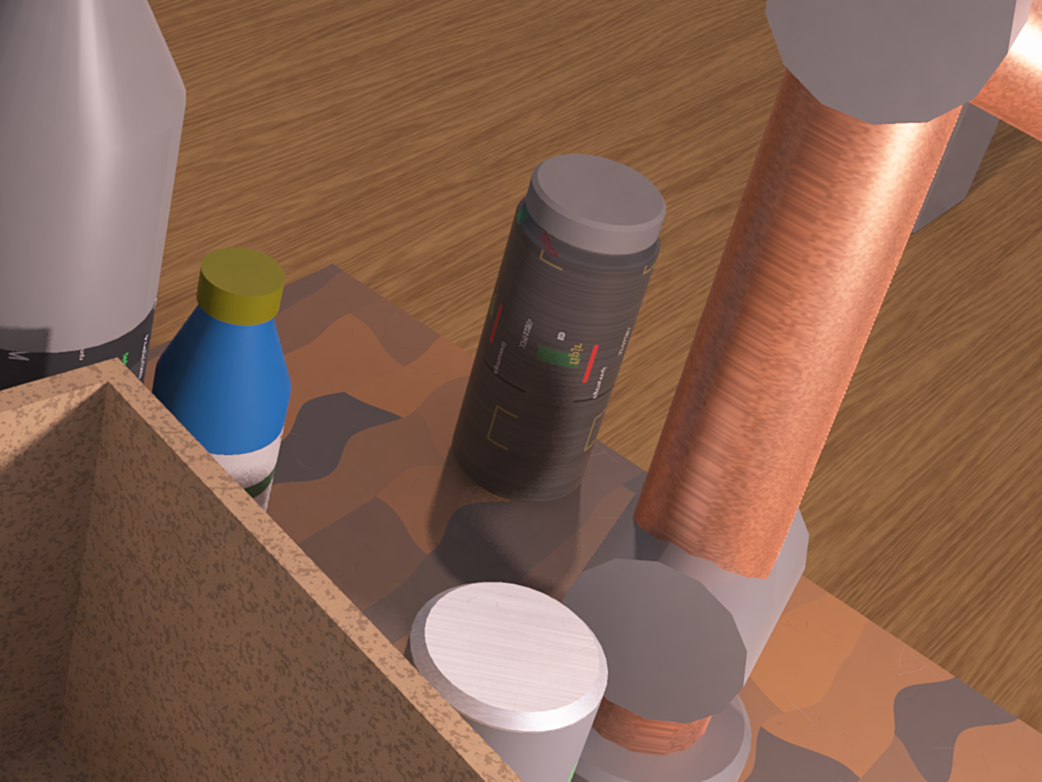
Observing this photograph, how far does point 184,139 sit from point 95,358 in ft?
6.635

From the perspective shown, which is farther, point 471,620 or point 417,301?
point 417,301

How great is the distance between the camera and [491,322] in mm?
823

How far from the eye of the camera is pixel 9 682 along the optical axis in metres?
0.649

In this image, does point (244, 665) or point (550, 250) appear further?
point (550, 250)

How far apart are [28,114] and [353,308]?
15.44 inches

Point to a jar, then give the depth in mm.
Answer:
[557, 326], 798 mm

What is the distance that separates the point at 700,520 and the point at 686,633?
0.042 meters

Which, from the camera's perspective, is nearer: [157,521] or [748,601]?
[157,521]

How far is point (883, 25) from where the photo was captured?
0.522 metres

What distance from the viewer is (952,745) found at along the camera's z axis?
0.803 m

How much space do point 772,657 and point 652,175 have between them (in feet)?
6.777

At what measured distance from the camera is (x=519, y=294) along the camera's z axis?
801 mm

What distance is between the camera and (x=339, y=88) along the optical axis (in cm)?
281.8

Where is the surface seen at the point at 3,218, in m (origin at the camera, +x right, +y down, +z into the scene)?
(-0.161, -0.053, 0.585)

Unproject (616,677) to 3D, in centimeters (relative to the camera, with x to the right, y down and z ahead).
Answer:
(3.4, 10.3, 67.7)

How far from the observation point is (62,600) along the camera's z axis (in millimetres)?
641

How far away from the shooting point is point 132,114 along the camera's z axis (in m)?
0.584
